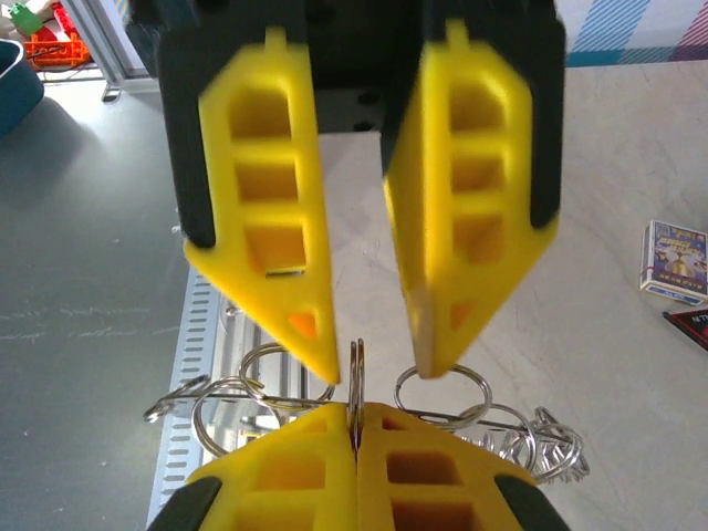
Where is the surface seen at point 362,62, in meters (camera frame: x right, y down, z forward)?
(0.003, -0.052, 0.111)

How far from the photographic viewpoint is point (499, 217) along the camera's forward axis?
8.2cm

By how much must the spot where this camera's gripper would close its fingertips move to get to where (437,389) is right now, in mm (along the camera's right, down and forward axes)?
(84, 84, 327)

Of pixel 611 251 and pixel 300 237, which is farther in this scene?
pixel 611 251

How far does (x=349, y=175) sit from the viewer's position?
1.858 ft

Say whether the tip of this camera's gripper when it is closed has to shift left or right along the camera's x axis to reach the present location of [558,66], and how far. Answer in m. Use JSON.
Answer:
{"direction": "right", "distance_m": 0.037}

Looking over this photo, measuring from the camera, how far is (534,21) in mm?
78

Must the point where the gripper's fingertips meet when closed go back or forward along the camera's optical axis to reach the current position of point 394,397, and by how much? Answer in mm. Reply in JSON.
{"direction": "forward", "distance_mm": 319}

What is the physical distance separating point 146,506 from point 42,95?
0.611 meters

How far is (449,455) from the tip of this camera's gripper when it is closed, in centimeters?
2.8

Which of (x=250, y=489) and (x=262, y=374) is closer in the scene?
(x=250, y=489)

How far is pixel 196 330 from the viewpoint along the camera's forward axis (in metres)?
0.460

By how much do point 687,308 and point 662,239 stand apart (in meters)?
0.079

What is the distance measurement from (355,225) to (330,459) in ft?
1.520

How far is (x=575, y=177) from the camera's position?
552 millimetres

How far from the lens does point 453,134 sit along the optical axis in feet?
0.263

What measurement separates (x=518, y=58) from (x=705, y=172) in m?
0.641

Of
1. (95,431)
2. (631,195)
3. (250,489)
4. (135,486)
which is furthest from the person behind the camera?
(631,195)

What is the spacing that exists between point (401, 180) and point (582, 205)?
1.661 feet

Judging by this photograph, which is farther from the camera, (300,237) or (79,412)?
(79,412)

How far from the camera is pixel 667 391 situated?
41.2 centimetres

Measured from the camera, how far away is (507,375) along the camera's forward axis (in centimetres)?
42.4

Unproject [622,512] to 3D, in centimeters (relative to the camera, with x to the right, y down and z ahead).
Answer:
(23.0, 20.6, 36.2)

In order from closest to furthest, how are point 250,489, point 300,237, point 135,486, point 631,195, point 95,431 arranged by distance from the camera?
point 250,489, point 300,237, point 135,486, point 95,431, point 631,195

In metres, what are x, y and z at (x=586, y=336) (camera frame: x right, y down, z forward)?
(0.244, 0.071, 0.442)

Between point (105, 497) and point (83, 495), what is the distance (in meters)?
0.020

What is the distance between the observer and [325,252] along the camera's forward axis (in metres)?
0.080
